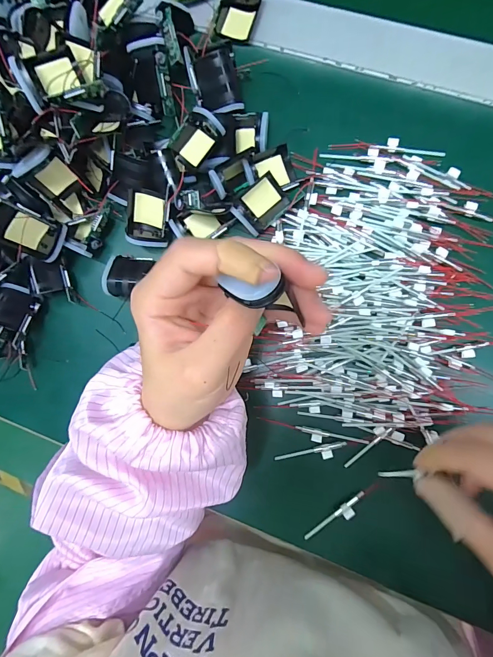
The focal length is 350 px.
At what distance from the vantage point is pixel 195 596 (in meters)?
0.264

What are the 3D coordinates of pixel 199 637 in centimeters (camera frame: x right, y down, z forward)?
(-3.0, 20.1, 22.7)

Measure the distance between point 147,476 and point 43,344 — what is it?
192mm

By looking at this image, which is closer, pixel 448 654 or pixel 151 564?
pixel 448 654

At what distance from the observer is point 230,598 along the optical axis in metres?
0.260

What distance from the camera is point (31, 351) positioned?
0.321 metres

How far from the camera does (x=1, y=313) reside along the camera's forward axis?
31.0cm

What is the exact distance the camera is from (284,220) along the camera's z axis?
0.978 feet

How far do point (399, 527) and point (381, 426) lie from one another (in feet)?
0.337

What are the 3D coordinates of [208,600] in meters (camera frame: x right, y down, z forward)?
(-0.028, 0.202, 0.259)

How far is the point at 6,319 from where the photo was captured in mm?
314

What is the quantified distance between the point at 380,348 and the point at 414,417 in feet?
0.204

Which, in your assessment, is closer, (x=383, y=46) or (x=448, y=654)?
(x=448, y=654)

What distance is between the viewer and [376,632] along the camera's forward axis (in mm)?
230

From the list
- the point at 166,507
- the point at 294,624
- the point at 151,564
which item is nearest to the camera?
the point at 166,507

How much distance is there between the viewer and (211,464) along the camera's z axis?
0.658 ft

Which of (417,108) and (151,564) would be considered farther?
(417,108)

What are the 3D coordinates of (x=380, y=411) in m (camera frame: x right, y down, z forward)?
(0.107, 0.066, 0.279)

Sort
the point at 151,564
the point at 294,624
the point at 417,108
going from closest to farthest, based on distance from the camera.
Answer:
the point at 294,624
the point at 151,564
the point at 417,108

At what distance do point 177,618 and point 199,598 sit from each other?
0.020 m

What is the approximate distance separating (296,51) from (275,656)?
453mm

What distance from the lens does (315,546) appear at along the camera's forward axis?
310 millimetres

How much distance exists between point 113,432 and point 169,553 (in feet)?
0.495
